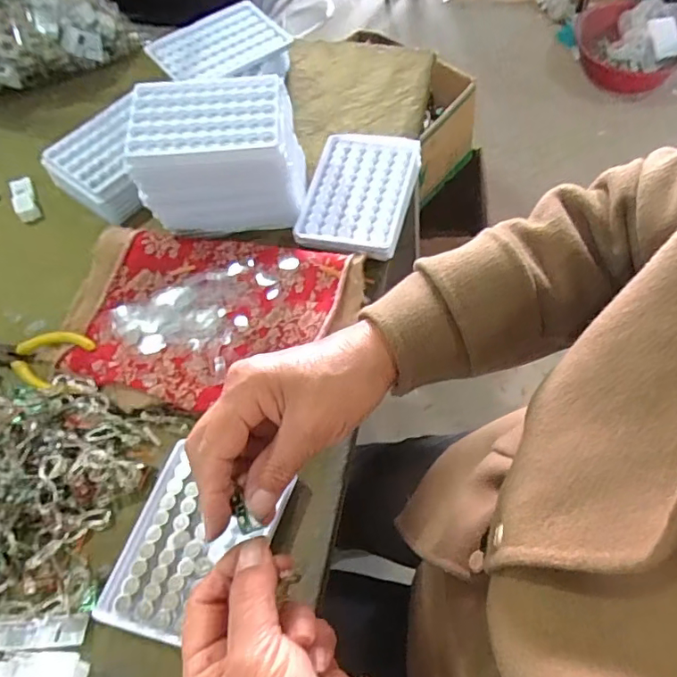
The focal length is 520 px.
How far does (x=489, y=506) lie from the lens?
0.38 m

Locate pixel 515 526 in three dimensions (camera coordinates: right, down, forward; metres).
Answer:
(0.087, 0.093, 0.236)

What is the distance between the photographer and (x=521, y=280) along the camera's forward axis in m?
0.30

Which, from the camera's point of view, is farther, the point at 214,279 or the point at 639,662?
the point at 214,279

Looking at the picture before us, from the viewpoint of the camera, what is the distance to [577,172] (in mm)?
1509

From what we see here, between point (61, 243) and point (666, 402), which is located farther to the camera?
point (61, 243)

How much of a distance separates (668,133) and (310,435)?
5.722 ft

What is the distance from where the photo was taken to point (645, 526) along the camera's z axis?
0.18m

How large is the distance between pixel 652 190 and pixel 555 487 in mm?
184

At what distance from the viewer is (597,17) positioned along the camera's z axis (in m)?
1.54

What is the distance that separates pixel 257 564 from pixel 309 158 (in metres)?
0.42

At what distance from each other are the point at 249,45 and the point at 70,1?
20.5 cm

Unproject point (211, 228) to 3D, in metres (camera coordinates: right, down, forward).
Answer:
(-0.113, -0.099, 0.527)

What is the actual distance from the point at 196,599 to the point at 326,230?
326 mm

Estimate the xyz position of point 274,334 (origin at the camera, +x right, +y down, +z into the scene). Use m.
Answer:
(-0.049, -0.001, 0.450)

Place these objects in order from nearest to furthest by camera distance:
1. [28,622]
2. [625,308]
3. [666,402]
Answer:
[666,402] < [625,308] < [28,622]

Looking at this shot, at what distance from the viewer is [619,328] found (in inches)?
8.93

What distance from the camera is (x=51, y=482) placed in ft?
1.30

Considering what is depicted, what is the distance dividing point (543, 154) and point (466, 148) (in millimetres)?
552

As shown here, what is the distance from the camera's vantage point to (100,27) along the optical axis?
26.26 inches

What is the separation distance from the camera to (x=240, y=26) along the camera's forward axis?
0.60 meters

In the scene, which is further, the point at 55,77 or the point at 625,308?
the point at 55,77

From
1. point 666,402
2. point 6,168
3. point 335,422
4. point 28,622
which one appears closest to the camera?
point 666,402
